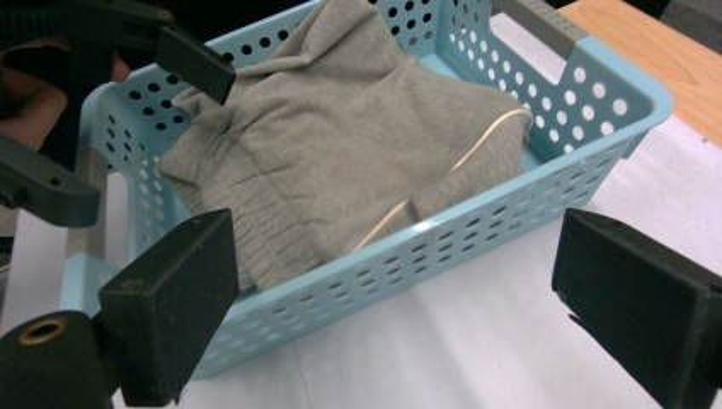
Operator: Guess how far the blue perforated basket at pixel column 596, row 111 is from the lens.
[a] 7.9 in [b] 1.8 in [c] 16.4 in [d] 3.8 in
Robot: [a]
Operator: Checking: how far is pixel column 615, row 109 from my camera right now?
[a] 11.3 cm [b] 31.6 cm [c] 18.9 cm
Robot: [c]
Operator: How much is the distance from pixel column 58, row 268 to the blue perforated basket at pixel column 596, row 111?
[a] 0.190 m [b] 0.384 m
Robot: [b]
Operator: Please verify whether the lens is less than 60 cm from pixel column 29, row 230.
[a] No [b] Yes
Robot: [b]
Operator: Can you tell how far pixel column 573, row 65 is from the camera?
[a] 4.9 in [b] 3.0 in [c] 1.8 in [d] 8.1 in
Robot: [d]
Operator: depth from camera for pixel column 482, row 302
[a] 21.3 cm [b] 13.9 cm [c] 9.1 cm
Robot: [a]
